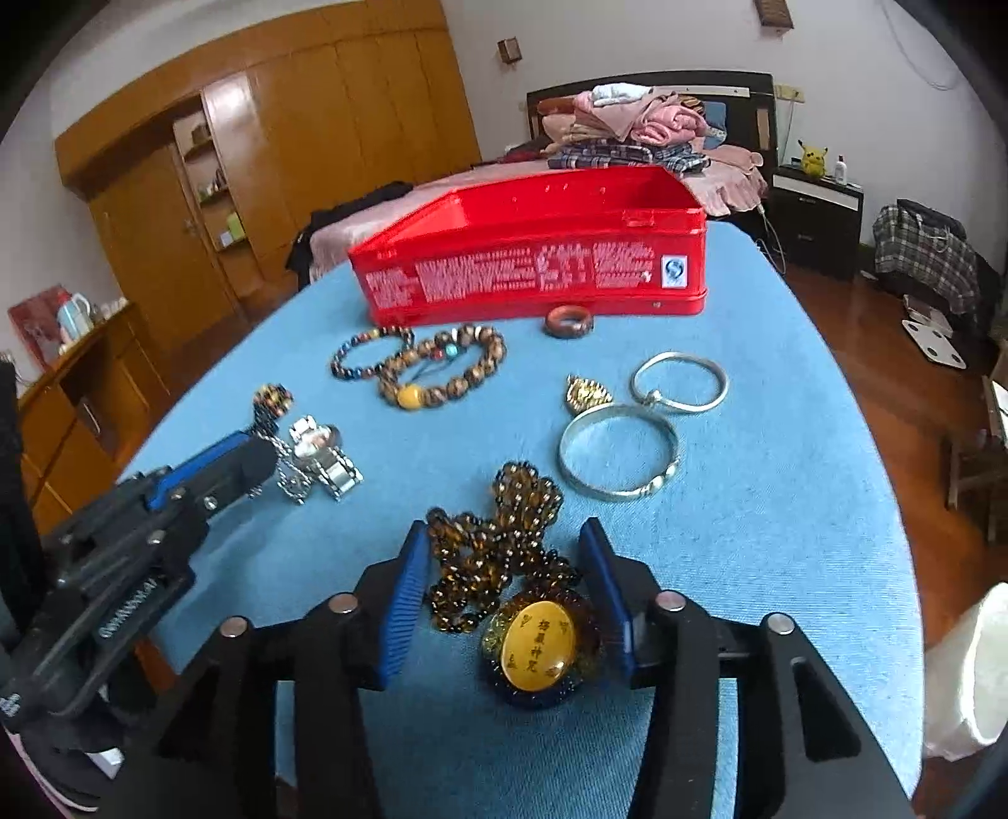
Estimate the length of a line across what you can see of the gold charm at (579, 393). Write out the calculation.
Physical size ≈ 1.9 cm
Edge pixels: (564, 399), (601, 385)
Size in the image = √((601 − 564)² + (399 − 385)²) = 40 px
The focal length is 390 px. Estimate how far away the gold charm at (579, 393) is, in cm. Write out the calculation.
Depth = focal length × physical size / size in the image = 390 × 1.9 / 40 = 18.5 cm
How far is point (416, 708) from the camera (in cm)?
9.2
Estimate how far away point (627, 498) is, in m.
0.131
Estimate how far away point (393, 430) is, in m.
0.190
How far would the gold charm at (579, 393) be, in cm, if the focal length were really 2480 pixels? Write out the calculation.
Depth = focal length × physical size / size in the image = 2480 × 1.9 / 40 = 117.8 cm
